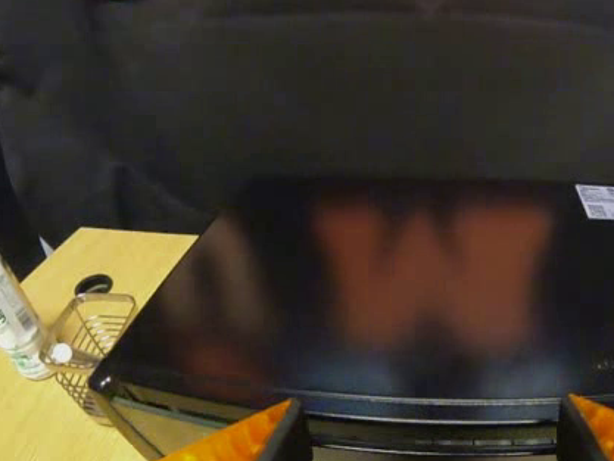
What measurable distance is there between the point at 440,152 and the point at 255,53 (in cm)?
28.2

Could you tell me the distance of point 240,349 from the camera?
0.611 feet

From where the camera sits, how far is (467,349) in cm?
17.0

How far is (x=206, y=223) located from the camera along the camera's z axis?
785mm

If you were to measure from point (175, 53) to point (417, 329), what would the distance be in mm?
601

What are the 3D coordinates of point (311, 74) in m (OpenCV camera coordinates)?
(-0.002, -0.222, 0.577)

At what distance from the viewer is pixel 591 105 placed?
0.48 metres

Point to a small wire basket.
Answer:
(93, 338)

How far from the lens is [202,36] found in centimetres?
59.9

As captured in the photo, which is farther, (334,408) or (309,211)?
(309,211)

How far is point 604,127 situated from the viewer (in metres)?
0.49

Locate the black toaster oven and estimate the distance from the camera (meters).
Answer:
(452, 301), 0.195 meters

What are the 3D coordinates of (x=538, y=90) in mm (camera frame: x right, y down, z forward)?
(262, -190, 492)

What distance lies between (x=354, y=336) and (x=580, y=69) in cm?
47.9

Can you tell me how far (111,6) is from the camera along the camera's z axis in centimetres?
62.4

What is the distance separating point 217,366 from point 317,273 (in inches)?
2.81

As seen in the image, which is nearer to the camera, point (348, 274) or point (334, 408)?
point (334, 408)

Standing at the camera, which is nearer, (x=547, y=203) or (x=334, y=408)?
(x=334, y=408)

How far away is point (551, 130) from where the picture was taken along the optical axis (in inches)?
20.18

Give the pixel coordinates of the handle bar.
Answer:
(433, 460)
